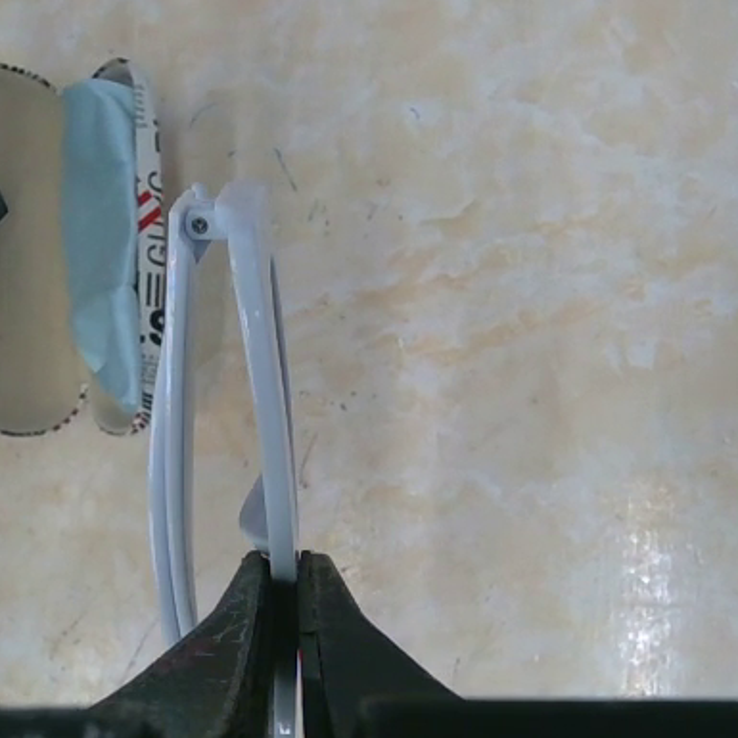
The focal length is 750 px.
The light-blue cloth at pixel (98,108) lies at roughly 31.3 centimeters from the camera.
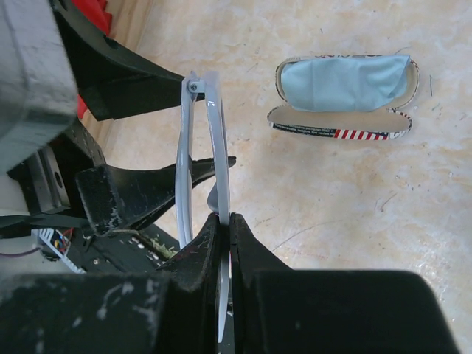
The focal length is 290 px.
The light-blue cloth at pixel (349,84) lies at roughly 32.7 centimeters from the camera.
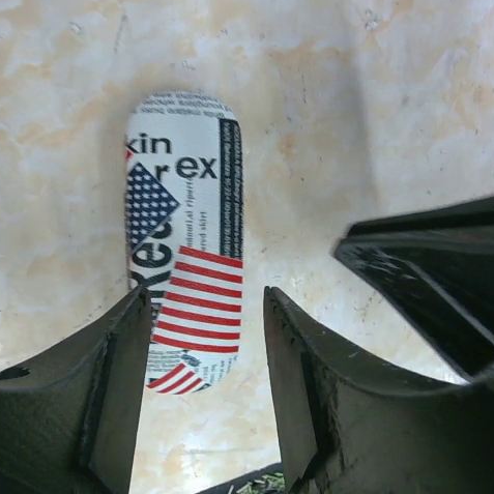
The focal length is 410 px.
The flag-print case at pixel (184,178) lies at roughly 19.1 centimeters from the camera.
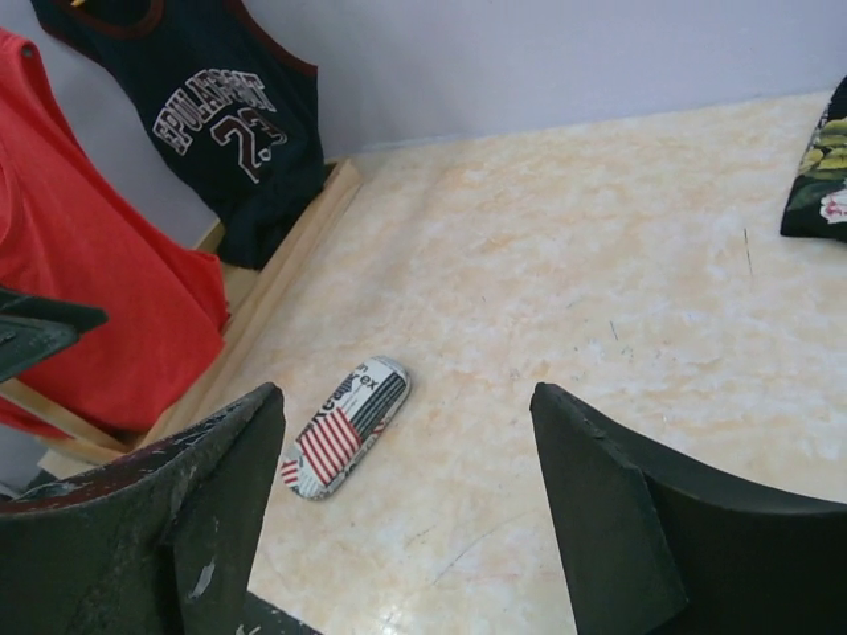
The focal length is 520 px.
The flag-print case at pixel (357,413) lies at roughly 50.2 centimeters from the camera.
